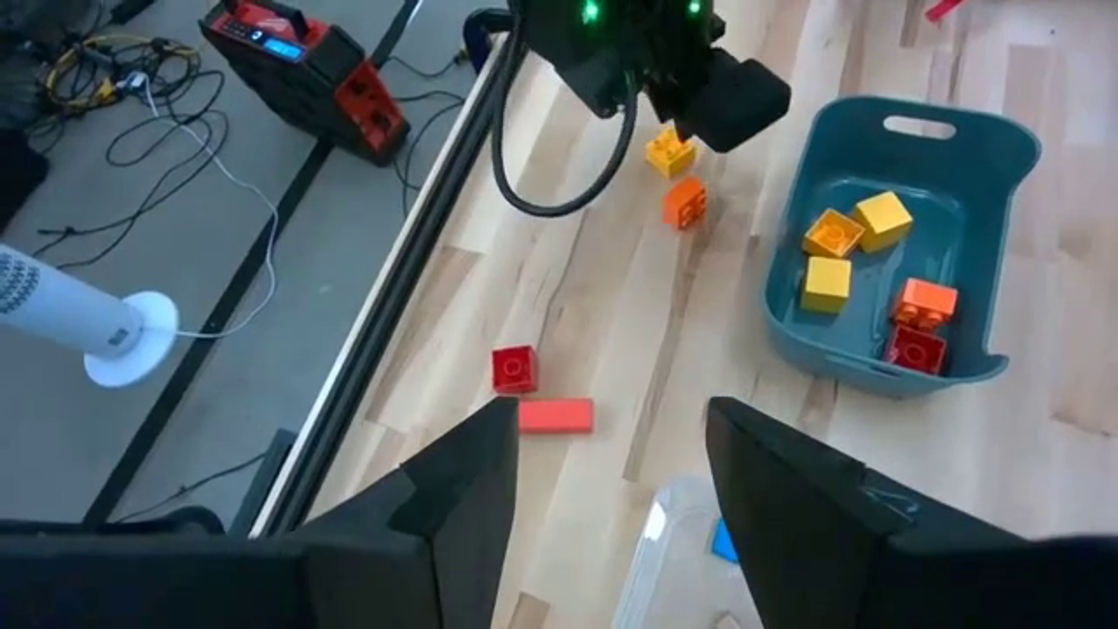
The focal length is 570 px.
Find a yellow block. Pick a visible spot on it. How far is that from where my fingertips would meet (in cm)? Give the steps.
Where the fingertips would meet: at (616, 419), depth ≈ 11.0 cm
Yellow block: at (883, 215), depth ≈ 42.1 cm
Forward = object depth - fingertip depth = 42.1 - 11.0 = 31.1 cm
Right of the fingertips ≈ 22.9 cm
Down from the fingertips ≈ -9.7 cm
Total distance = √(forward² + right² + down²) = √(31.1² + 22.9² + (-9.7)²) = 39.8 cm
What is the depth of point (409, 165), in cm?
173.6
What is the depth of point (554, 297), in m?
0.486
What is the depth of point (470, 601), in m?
0.074
